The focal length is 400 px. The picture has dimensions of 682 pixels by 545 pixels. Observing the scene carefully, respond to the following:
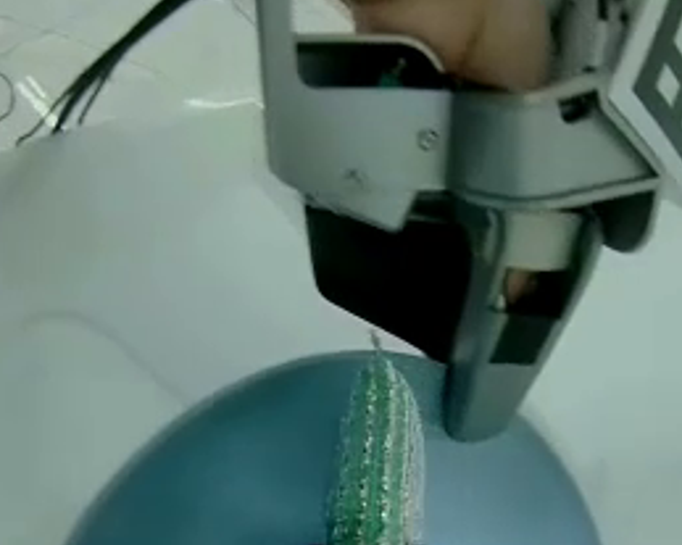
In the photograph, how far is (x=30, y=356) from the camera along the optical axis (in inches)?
5.99

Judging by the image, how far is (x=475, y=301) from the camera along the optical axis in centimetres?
13.1

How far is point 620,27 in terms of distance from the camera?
0.086 metres

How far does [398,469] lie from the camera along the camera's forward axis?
0.098 m

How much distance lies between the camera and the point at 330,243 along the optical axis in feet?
0.526

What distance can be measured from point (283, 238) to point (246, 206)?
0.104 ft

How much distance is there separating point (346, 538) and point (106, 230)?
0.194 m

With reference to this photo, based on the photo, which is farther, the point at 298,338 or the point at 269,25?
the point at 298,338

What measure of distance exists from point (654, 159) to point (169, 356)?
20.9cm

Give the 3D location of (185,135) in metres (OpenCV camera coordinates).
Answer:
(-0.105, -0.095, 0.267)

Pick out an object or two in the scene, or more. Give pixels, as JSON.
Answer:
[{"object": "plate", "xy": [201, 485]}]

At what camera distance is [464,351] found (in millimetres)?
136

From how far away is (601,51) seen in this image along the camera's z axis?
0.088 meters

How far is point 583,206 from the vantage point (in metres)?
0.113

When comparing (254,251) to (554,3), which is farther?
(254,251)

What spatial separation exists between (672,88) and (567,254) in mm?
59

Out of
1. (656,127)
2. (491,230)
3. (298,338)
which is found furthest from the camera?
(298,338)

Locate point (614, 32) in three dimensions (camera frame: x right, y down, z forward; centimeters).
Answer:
(6.8, -6.6, 8.6)
